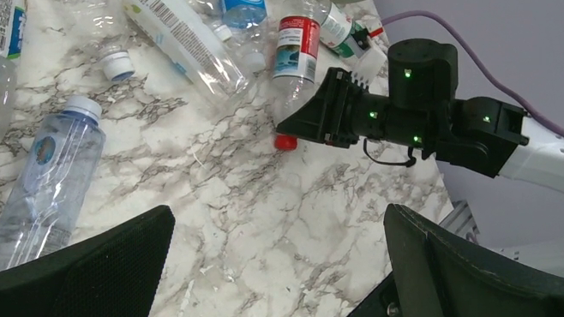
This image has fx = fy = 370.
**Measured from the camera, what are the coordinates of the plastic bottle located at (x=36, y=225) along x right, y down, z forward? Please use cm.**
(-21.4, 4.9, 30.4)

